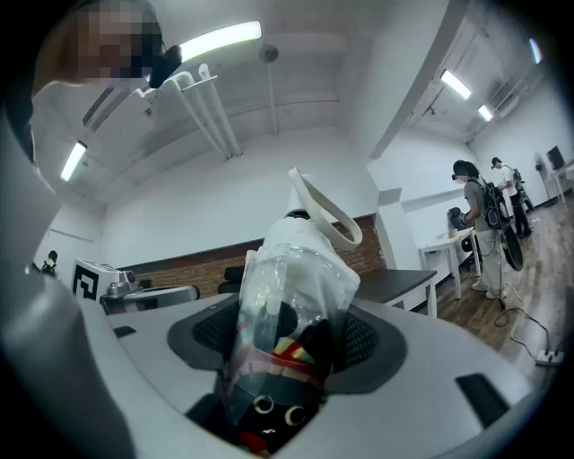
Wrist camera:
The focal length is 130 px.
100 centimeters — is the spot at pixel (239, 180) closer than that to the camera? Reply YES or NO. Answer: NO
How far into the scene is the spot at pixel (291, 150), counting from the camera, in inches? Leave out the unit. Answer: 73.3
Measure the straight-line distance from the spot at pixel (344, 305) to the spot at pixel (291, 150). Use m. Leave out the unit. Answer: 2.163
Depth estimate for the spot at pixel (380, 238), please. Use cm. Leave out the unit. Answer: 158.4
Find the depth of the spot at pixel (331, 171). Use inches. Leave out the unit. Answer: 68.7
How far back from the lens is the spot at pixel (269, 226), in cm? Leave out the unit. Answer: 160.3
